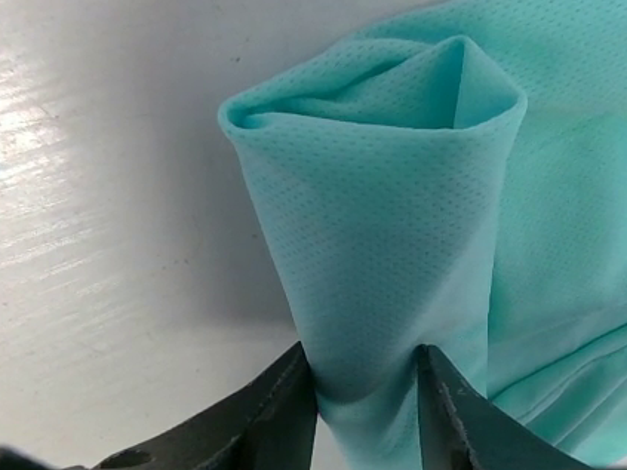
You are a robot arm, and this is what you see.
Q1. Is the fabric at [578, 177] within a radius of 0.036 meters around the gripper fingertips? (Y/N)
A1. N

